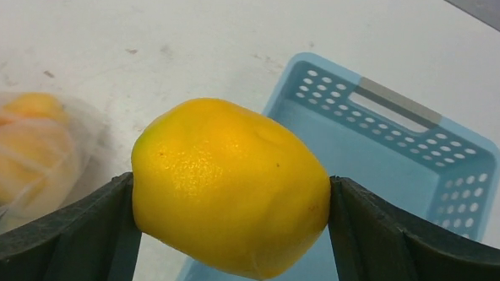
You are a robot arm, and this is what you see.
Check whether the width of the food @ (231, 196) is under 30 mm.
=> no
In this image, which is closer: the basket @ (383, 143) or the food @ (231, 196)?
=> The food is the nearer one.
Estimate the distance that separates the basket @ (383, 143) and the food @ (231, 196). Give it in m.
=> Around 0.325 m, point to point.
